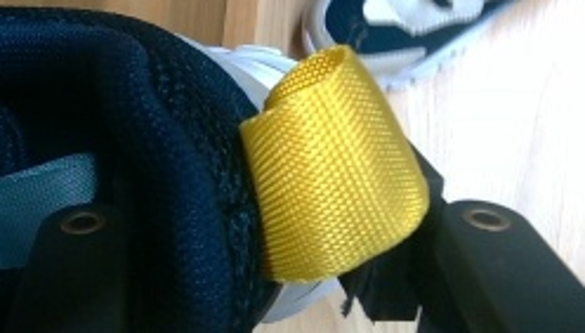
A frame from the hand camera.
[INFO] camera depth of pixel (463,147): 34.0 cm
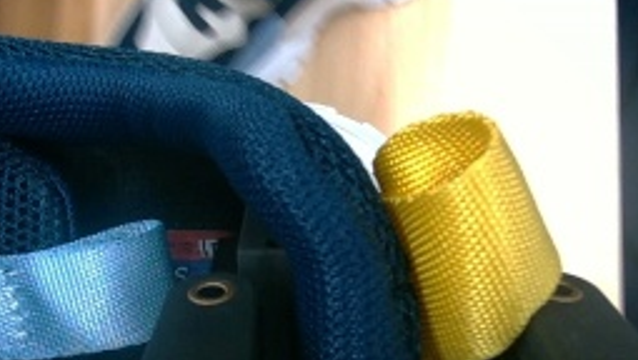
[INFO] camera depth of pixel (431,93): 30.2 cm
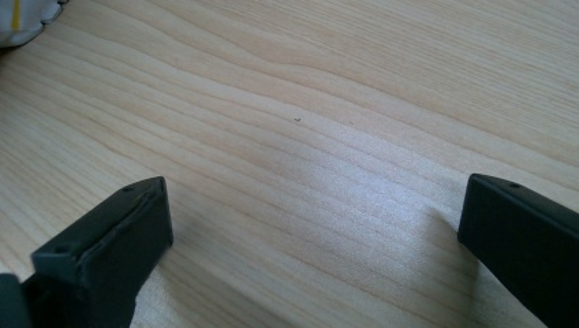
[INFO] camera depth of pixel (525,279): 6.6 cm
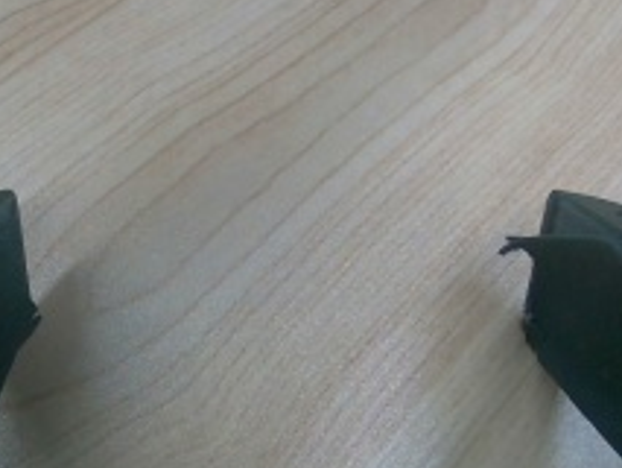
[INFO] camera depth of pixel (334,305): 10.6 cm
